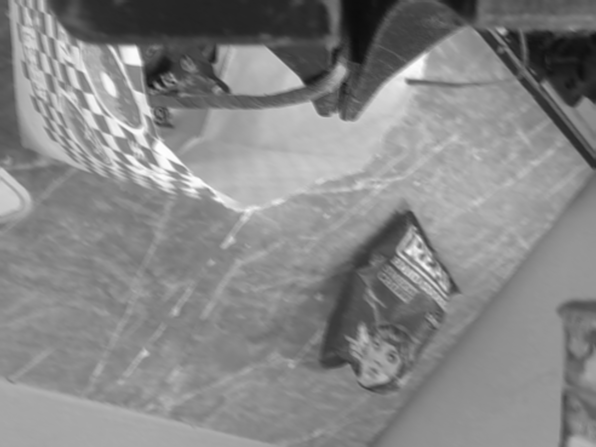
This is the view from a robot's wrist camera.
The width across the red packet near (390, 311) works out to 15.6 cm.
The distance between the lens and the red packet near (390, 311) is 68.1 cm.
